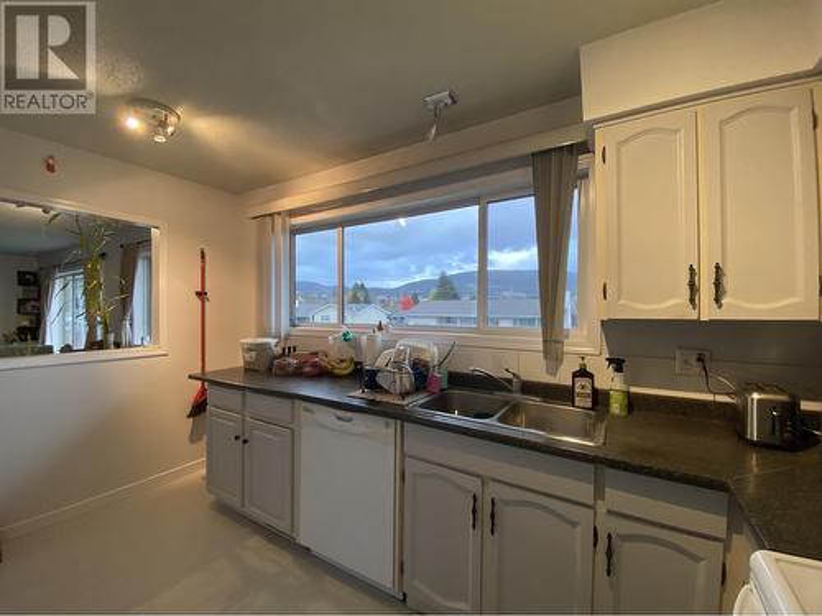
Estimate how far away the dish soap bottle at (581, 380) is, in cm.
161.7
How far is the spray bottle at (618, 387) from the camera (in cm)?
156.2
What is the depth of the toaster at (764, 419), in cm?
116.2
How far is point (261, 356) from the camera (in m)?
2.50
